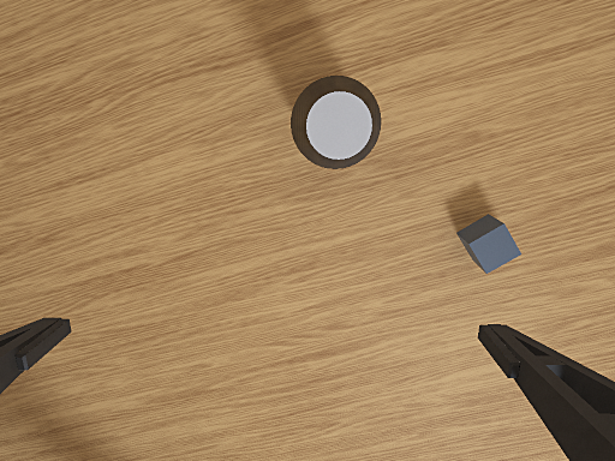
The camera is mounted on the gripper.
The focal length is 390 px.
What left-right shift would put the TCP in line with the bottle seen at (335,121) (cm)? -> 2.1 centimeters to the right.
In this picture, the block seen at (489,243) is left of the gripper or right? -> Right.
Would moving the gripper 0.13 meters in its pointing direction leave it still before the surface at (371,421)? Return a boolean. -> True
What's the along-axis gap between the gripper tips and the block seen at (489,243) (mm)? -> ~221 millimeters.
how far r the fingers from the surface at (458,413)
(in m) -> ~0.395 meters.
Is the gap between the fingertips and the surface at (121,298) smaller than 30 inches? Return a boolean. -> True
